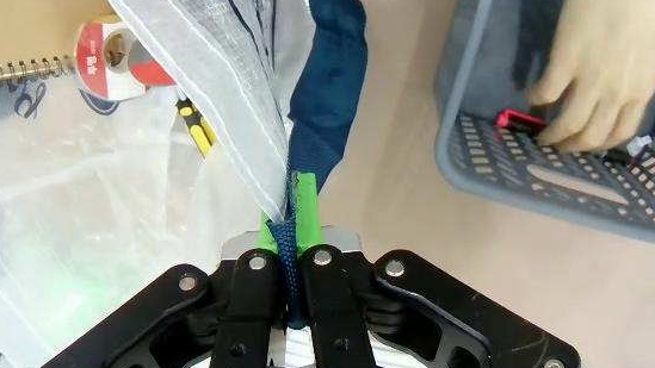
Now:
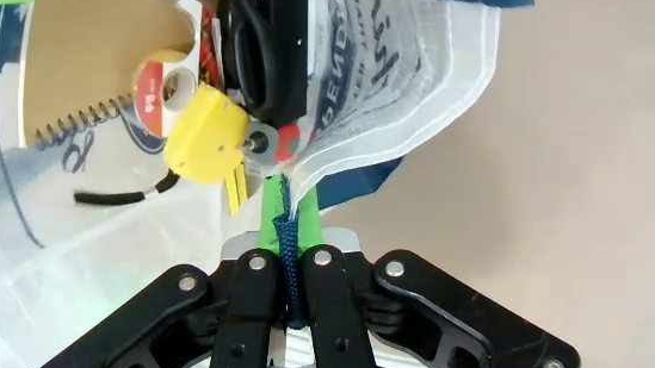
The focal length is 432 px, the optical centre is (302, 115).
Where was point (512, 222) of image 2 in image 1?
[471, 197]
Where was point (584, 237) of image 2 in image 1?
[547, 216]
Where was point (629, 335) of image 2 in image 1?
[597, 320]
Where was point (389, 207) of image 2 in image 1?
[346, 178]
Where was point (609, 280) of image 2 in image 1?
[574, 262]
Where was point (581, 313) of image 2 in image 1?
[546, 295]
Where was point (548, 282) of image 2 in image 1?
[510, 261]
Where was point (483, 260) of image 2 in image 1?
[442, 235]
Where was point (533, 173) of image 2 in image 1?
hidden
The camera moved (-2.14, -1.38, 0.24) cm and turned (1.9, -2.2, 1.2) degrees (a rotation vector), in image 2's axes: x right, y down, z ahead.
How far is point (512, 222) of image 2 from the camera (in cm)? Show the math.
In image 1: (471, 197)
Lens distortion: too large to triangulate
Estimated depth ~ 32.9 cm
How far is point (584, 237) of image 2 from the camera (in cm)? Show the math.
In image 1: (547, 216)
Lens distortion: too large to triangulate
Estimated depth ~ 31.7 cm
